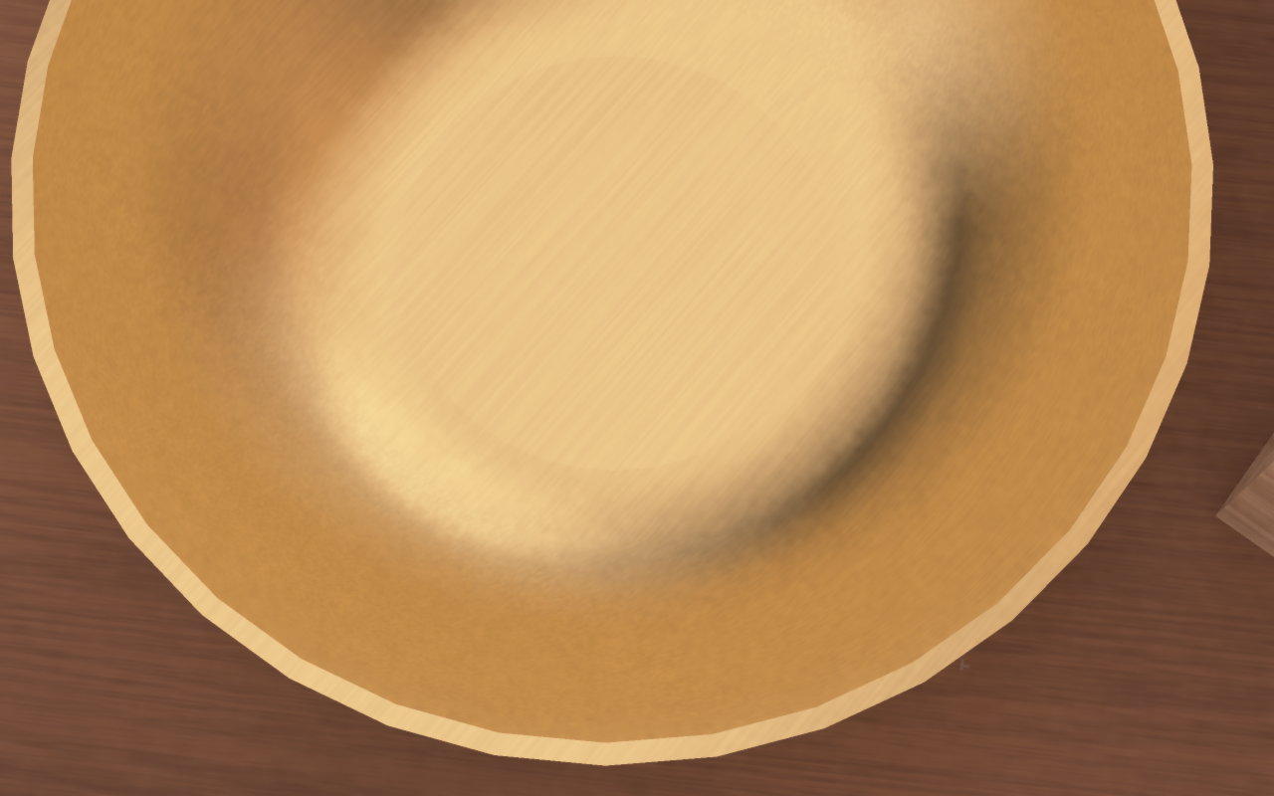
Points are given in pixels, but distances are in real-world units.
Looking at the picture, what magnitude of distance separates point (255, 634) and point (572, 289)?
8.7 centimetres

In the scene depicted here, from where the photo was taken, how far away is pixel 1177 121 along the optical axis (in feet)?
1.16

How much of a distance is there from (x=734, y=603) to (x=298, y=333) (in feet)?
0.26

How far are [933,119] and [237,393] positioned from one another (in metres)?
0.12

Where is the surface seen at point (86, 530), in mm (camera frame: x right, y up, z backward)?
(-86, -21, -385)

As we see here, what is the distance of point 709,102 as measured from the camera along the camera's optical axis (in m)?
0.40

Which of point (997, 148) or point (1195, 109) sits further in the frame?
point (997, 148)

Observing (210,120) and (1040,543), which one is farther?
(210,120)

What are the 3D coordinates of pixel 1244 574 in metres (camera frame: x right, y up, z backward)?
(0.094, -0.027, -0.383)

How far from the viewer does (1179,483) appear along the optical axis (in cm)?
38.6

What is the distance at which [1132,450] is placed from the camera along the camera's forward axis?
338 millimetres

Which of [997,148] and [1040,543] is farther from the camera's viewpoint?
[997,148]

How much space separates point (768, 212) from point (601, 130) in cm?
3.0

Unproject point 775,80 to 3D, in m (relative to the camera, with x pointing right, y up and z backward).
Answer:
(0.022, 0.051, -0.399)

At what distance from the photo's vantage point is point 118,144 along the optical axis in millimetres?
368

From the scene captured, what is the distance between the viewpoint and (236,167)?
1.261 ft

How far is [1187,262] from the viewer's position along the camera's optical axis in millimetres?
345

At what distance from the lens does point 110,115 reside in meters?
0.37

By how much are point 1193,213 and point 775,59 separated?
0.268 feet

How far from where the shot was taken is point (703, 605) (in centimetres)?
36.8

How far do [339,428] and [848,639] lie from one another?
86mm
